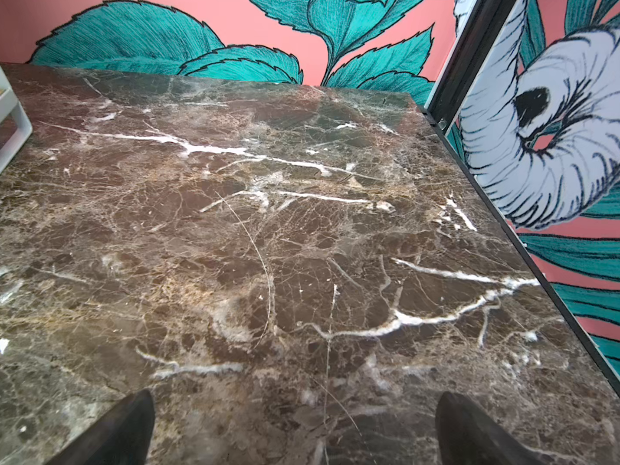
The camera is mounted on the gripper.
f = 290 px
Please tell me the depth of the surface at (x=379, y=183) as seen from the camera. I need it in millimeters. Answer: 289
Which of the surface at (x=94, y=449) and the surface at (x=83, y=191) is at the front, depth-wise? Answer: surface at (x=94, y=449)
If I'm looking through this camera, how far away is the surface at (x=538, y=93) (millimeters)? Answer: 331
